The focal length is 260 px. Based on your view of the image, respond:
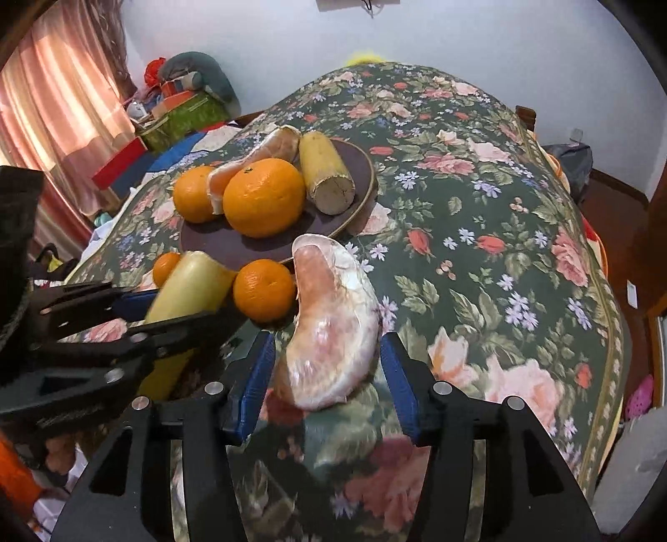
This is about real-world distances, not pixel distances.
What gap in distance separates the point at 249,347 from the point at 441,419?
11.5 cm

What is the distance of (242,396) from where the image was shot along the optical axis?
2.88 inches

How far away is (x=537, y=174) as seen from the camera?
0.214 m

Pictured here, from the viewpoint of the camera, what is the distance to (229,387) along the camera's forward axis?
76 mm

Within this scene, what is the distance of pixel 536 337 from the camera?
12.1 centimetres

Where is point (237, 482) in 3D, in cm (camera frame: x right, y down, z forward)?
(-4.5, 10.5, 9.5)

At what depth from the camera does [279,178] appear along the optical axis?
0.565 ft

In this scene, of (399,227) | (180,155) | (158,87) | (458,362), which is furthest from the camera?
(158,87)

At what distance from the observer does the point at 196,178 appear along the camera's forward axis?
213 millimetres

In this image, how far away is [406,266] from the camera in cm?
16.3

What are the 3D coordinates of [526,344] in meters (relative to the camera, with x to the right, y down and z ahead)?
(0.126, 0.043, 0.122)

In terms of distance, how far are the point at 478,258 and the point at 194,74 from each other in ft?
5.876

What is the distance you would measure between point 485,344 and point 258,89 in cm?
178.3

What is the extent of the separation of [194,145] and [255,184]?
100.7 centimetres

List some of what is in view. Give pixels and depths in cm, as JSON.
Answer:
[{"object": "peeled pomelo segment", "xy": [334, 325], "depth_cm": 11.1}, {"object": "plate", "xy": [363, 167], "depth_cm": 21.1}, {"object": "floral tablecloth", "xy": [480, 250], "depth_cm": 16.9}]

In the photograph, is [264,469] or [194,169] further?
[194,169]

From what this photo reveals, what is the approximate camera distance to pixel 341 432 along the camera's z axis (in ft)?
0.362

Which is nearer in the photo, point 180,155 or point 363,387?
point 363,387
